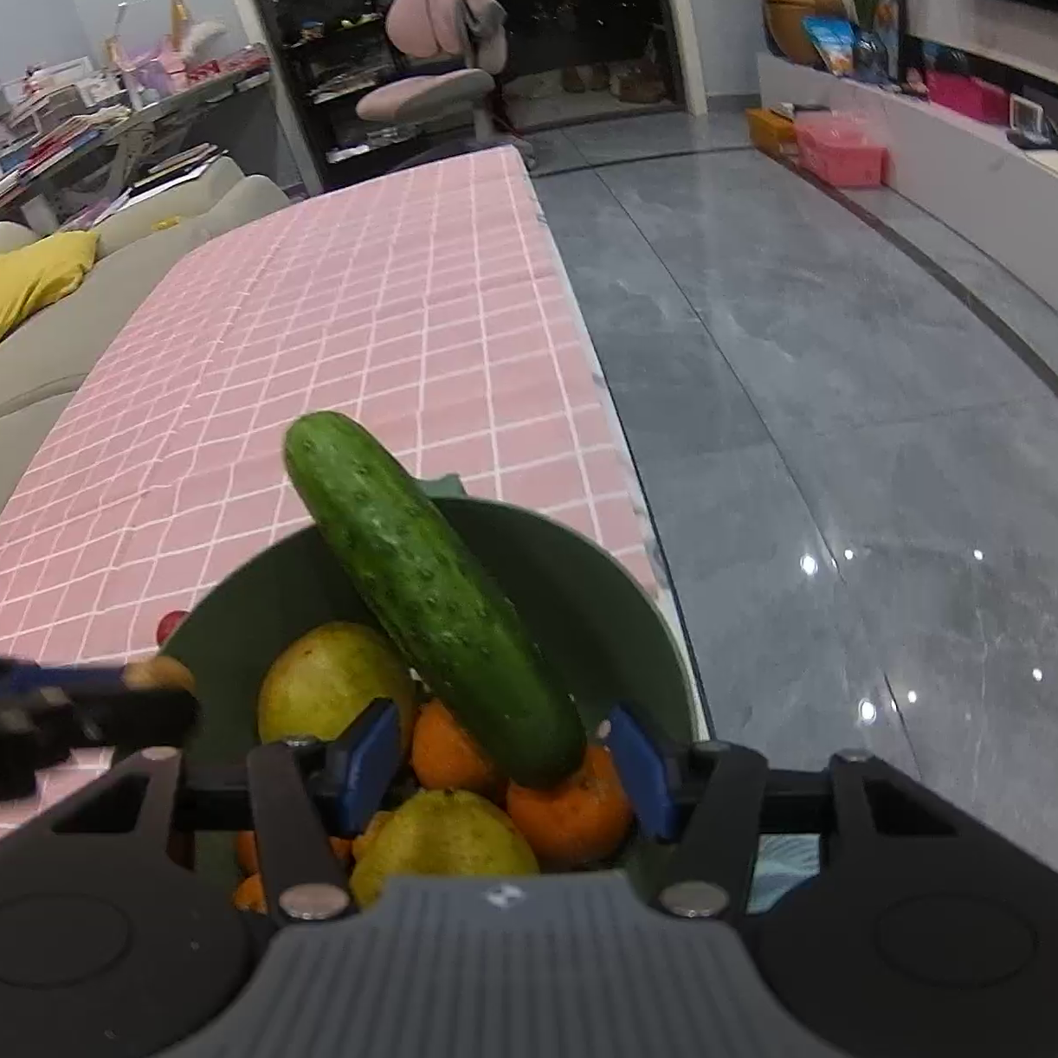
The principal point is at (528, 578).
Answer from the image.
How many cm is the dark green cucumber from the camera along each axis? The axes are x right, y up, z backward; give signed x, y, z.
[-2.1, -1.2, -18.9]
